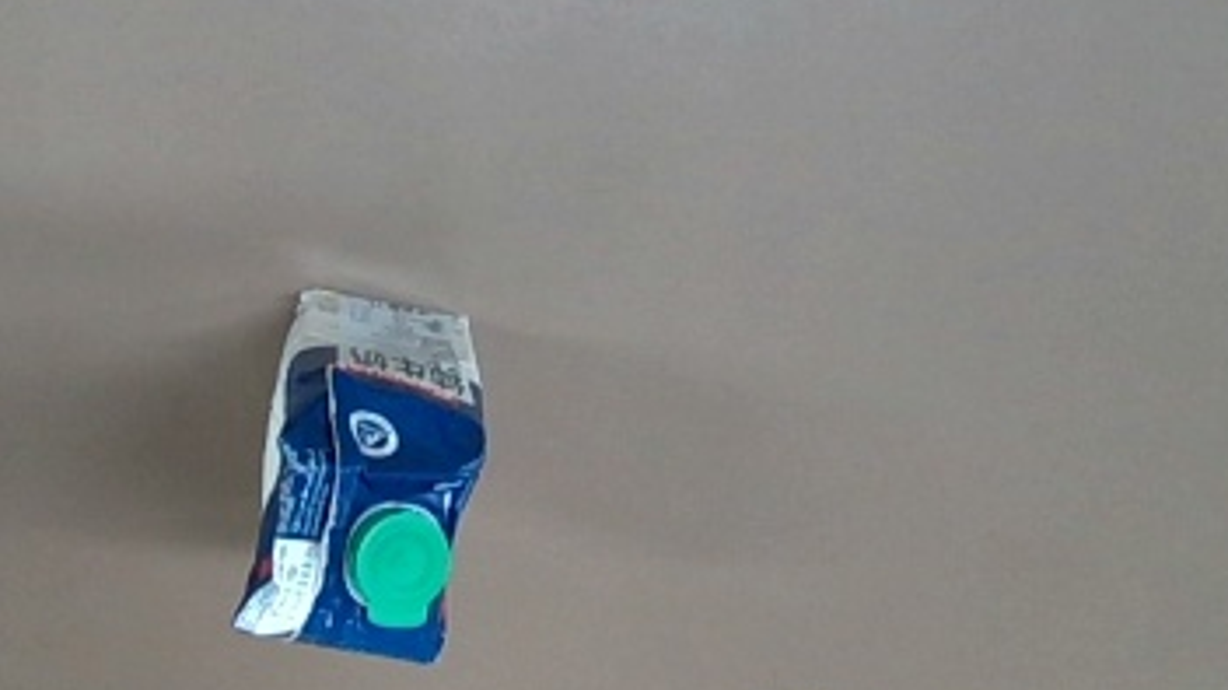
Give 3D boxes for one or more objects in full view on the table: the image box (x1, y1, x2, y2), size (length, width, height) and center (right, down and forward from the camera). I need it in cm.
blue milk carton: [234, 291, 486, 662]; [7.9, 6.8, 20.3]; [-9.4, 3.4, 50.5] cm

